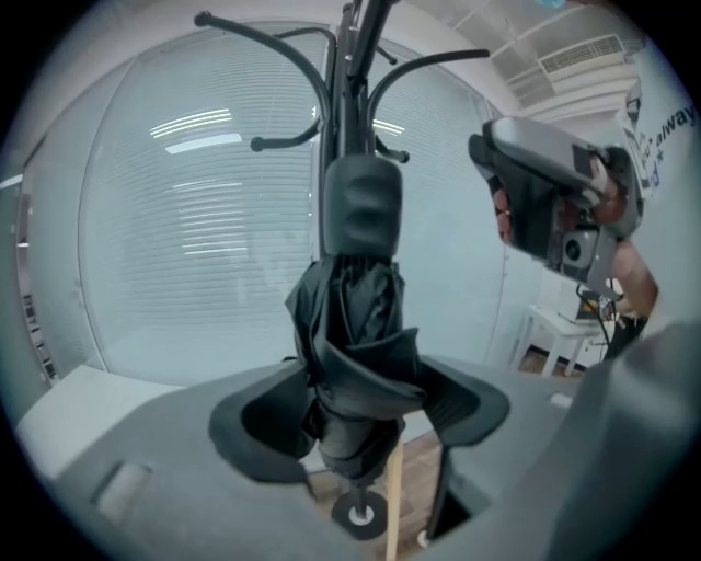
In this picture, how far from the camera is pixel (223, 362) in millimeters? A rough figure will do.

569 mm

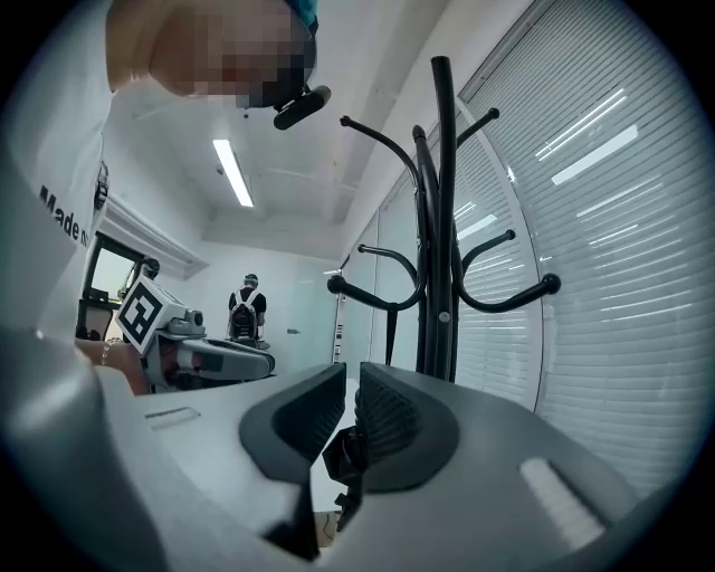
In this picture, how far from the camera is pixel (453, 330) in millimeters? A rough figure will do.

232 mm

